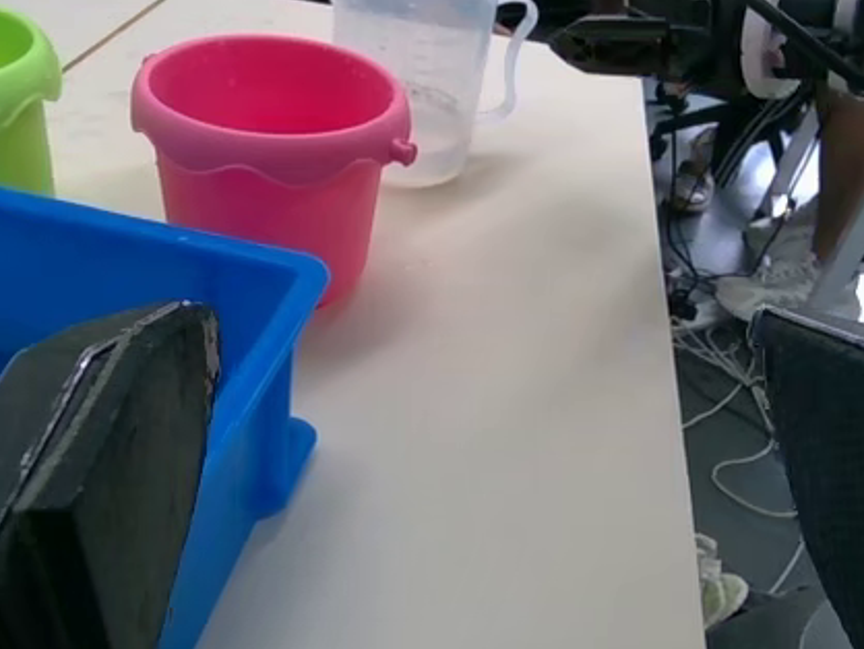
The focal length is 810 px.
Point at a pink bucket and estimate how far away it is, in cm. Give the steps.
Location: (265, 158)
Edges: (137, 76), (376, 195)
Apparent size = √((376 − 137)² + (195 − 76)²) = 267 px
Actual size ≈ 10.2 cm
Depth = focal length × actual size / apparent size = 810 × 10.2 / 267 = 30.9 cm
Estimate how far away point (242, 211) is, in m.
0.30
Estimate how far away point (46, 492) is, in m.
0.06
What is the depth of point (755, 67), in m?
0.38
